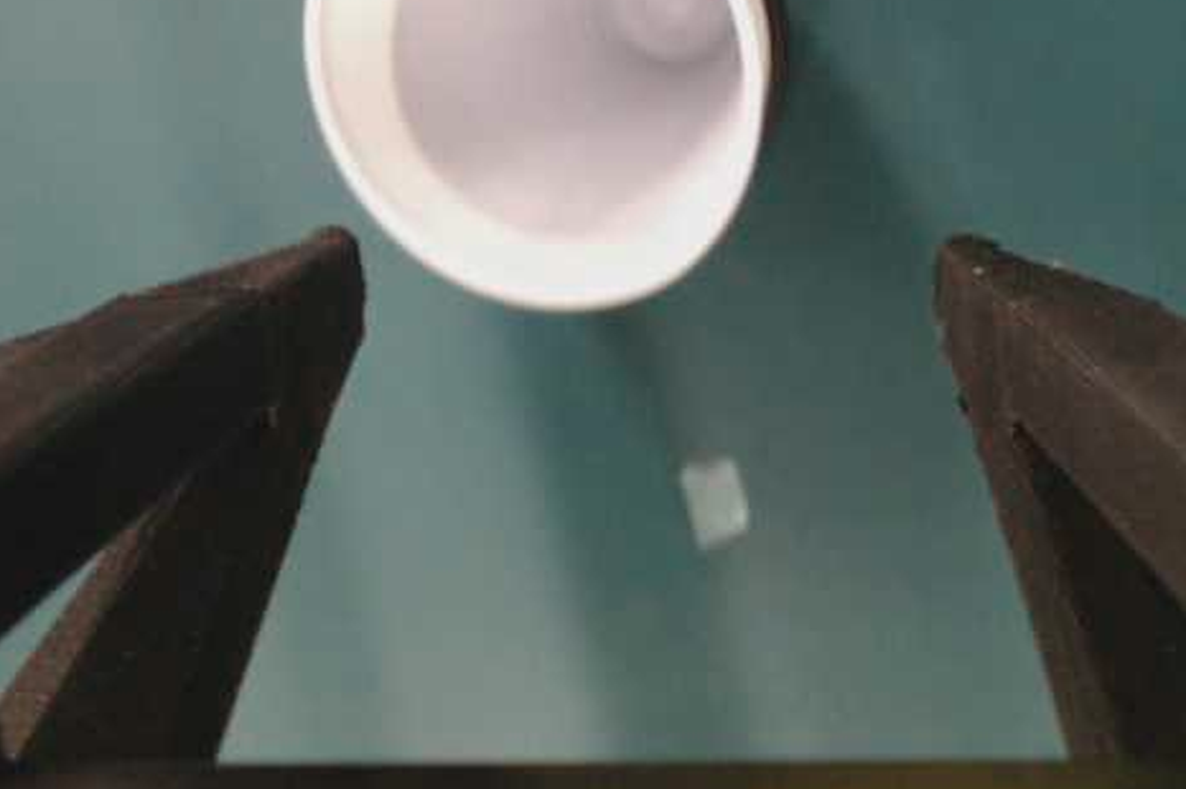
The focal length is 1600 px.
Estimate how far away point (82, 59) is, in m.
0.350
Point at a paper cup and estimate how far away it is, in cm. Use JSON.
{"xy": [535, 54], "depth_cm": 30.2}
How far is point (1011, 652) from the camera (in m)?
0.344
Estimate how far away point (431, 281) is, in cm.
34.7
